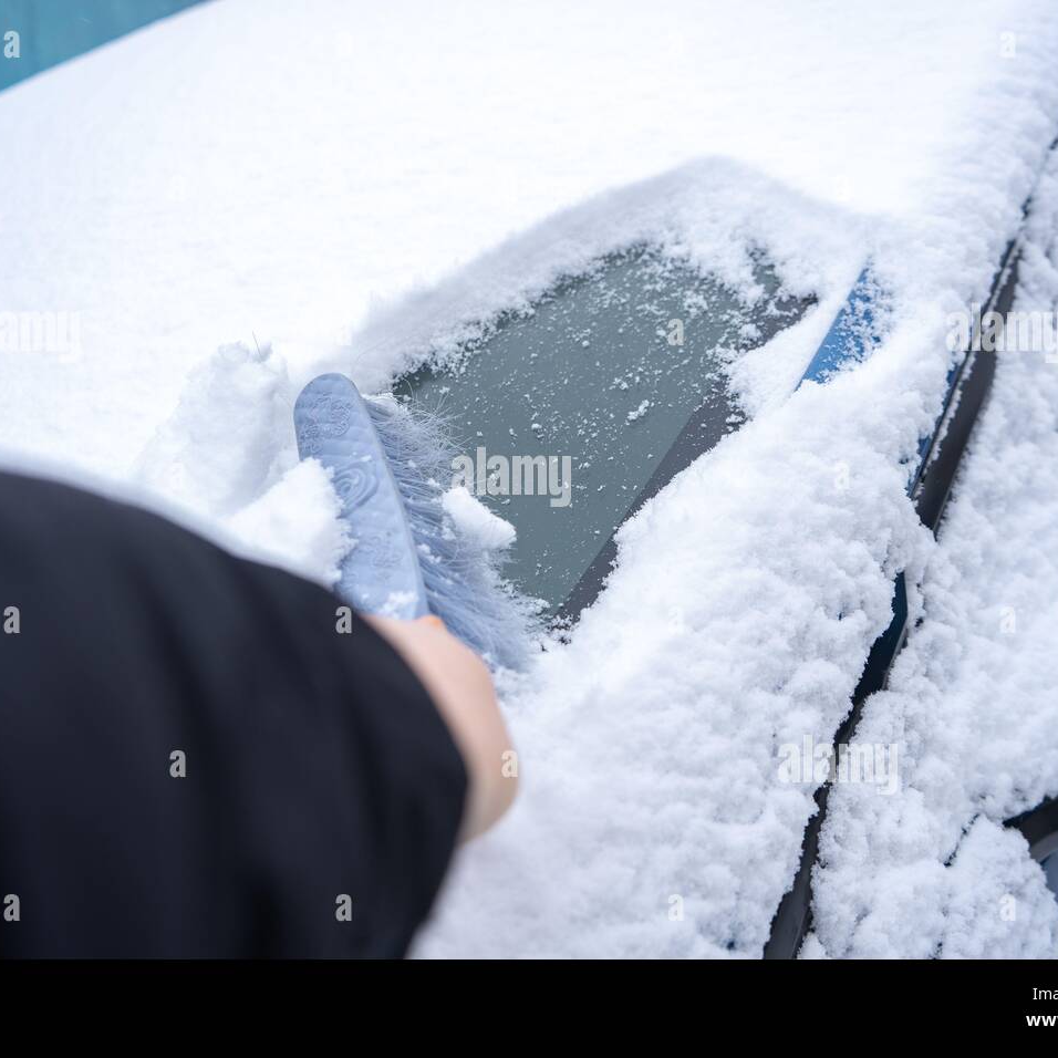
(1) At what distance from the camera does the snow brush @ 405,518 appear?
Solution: ~0.720 metres.
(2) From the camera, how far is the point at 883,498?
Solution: ~0.779 metres.
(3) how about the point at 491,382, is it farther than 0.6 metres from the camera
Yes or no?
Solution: Yes.
